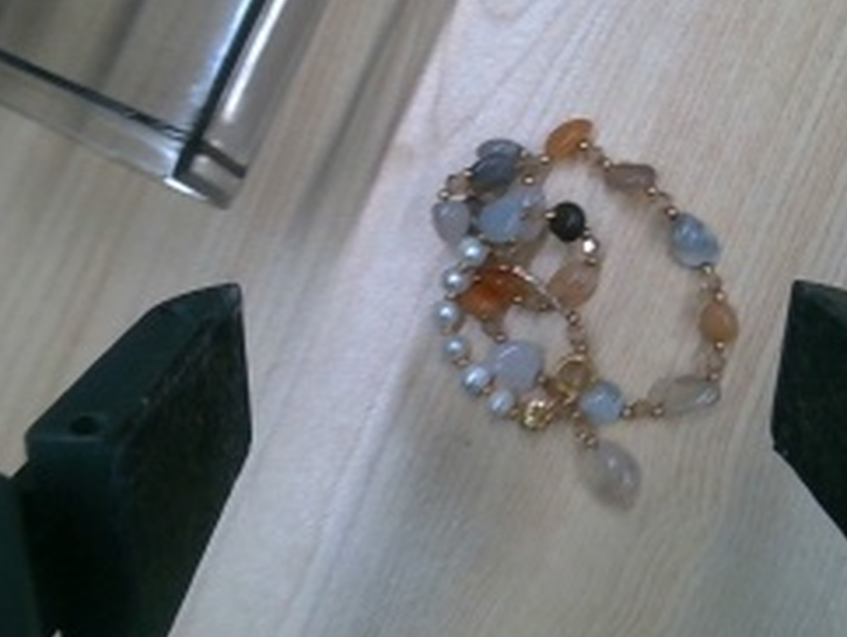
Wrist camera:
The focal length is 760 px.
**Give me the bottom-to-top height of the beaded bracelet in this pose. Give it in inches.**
0.6

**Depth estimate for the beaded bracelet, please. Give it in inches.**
5.7

